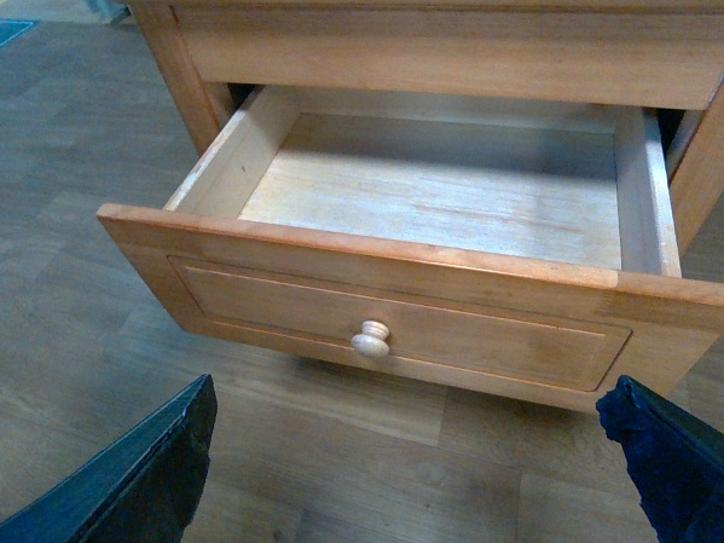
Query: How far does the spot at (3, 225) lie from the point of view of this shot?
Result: The spot at (3, 225) has a depth from the camera of 976 millimetres.
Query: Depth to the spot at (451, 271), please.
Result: The depth of the spot at (451, 271) is 258 millimetres.
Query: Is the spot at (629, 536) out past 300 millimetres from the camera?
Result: yes
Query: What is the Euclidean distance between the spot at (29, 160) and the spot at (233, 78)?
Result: The Euclidean distance from the spot at (29, 160) to the spot at (233, 78) measures 981 millimetres.
